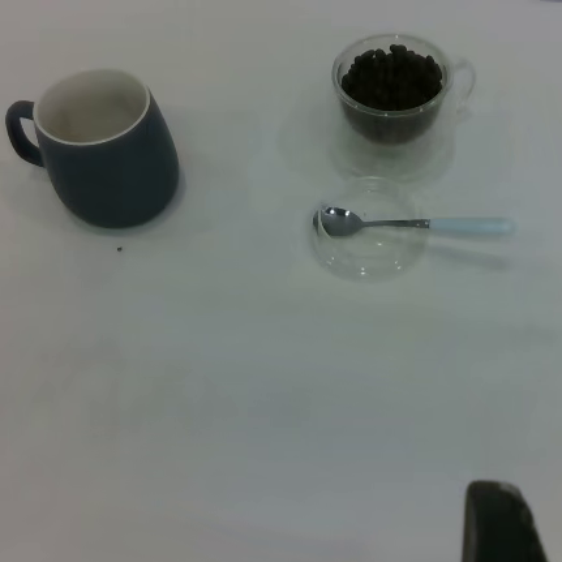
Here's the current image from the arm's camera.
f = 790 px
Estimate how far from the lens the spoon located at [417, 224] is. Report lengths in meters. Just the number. 0.596
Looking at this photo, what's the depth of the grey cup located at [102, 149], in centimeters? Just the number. 53.5
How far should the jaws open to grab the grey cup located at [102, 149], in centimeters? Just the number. 9.2
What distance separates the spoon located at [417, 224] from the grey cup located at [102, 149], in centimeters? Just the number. 23.1
